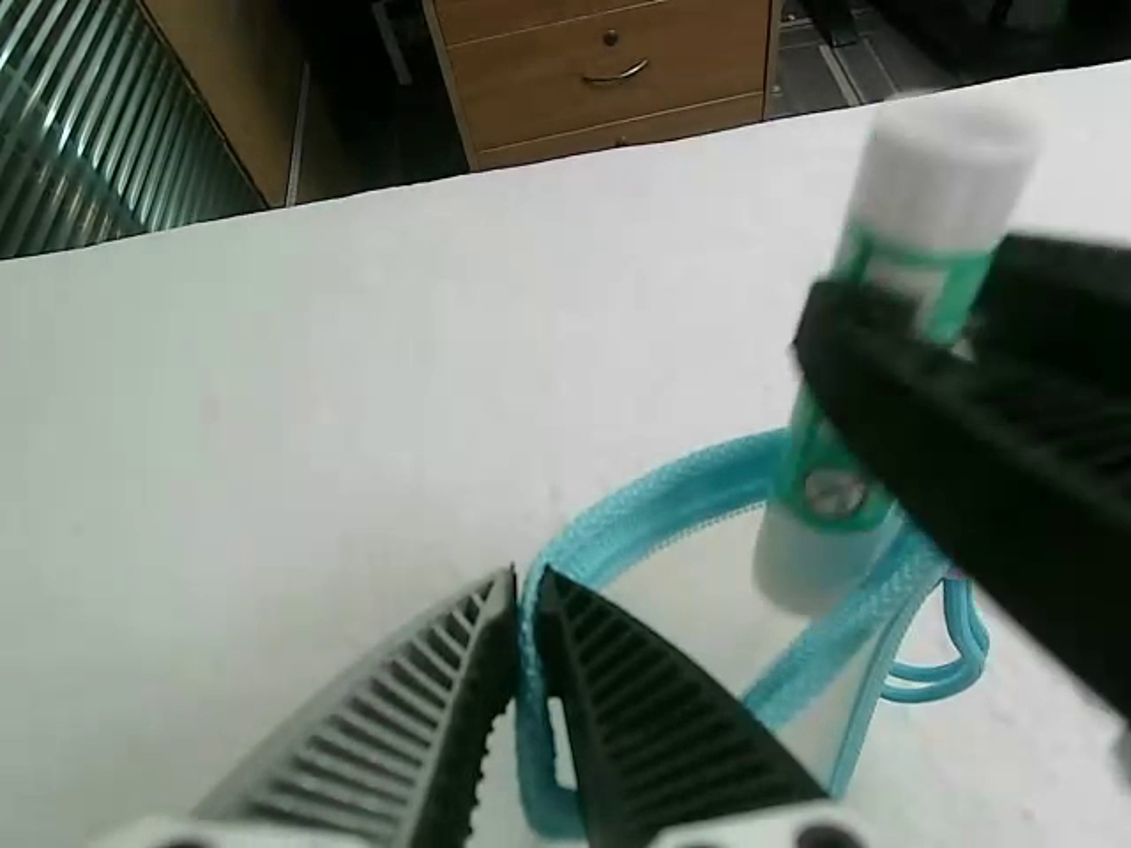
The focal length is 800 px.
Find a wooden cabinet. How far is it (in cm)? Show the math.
Position in the image: (601, 60)
Edges: (447, 85), (769, 85)
Size in pixels = 769 - 447 = 322 px
True size ≈ 49.4 cm
Depth = focal length · true size / size in pixels = 800 · 49.4 / 322 = 122.7 cm
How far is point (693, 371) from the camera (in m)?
0.375
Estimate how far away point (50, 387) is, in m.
0.416
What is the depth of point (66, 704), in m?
0.328
